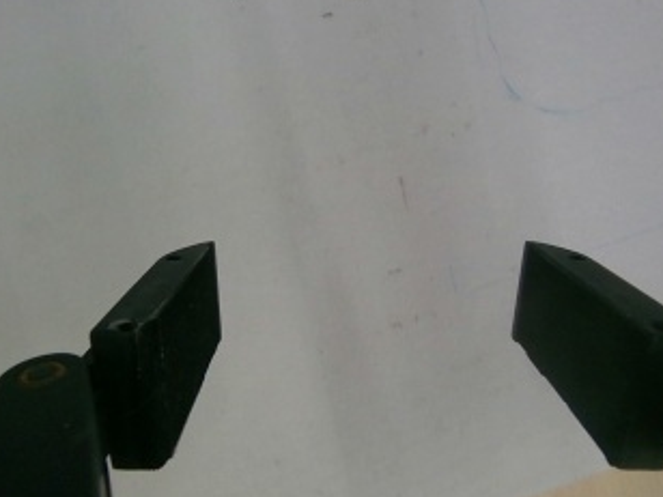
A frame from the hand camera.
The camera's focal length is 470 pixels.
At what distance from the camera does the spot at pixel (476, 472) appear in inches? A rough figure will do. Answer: It's roughly 10 inches from the lens.
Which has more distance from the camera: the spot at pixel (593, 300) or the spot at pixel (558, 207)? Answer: I'd go with the spot at pixel (558, 207).
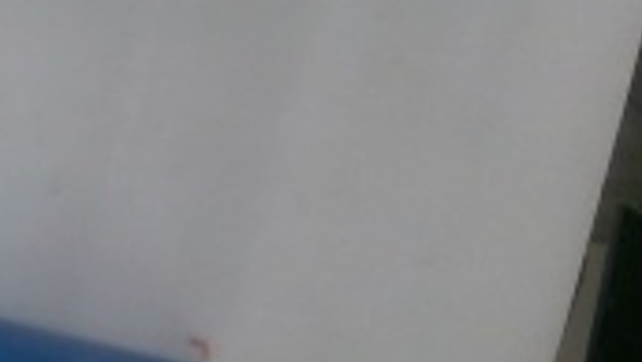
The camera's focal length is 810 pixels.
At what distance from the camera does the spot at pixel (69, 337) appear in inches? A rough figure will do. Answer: It's roughly 13 inches from the lens.
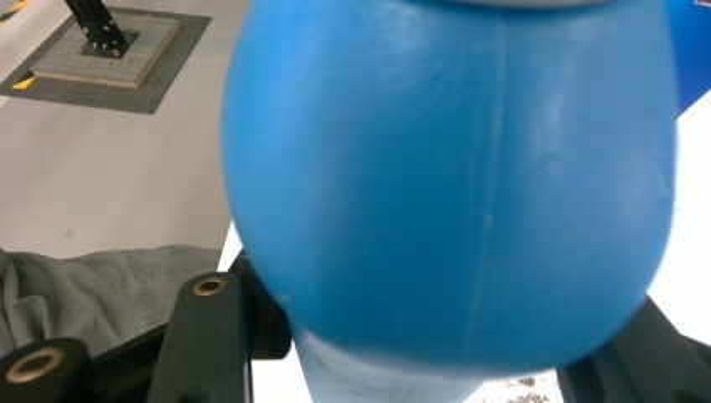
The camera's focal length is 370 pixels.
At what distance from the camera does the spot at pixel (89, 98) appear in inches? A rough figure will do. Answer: It's roughly 48 inches from the lens.
